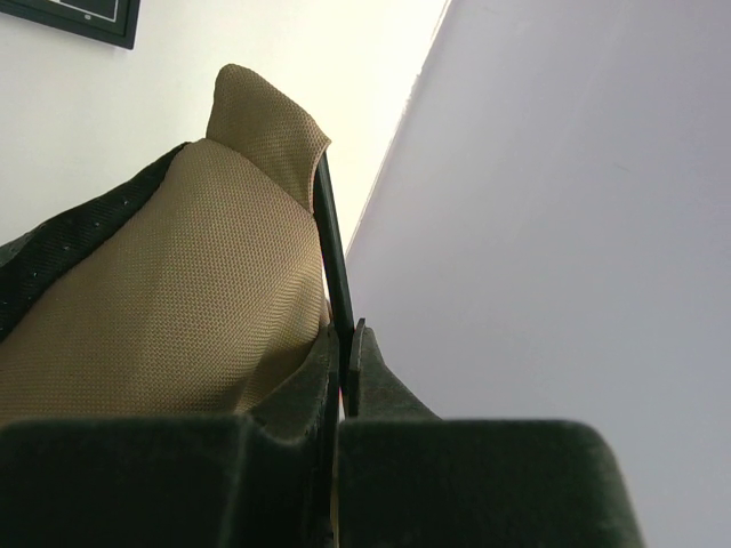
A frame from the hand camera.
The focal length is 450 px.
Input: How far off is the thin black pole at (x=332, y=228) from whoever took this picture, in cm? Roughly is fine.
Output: 13 centimeters
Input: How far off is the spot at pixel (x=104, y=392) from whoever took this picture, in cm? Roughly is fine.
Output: 10 centimeters
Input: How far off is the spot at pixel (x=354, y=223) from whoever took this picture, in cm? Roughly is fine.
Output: 76 centimeters
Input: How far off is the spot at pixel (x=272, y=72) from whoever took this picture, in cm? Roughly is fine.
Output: 47 centimeters
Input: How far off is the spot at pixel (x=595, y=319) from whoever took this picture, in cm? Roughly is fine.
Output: 60 centimeters
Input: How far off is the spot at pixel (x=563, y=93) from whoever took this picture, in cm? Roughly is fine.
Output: 60 centimeters
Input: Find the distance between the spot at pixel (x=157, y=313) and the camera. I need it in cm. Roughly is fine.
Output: 10 centimeters
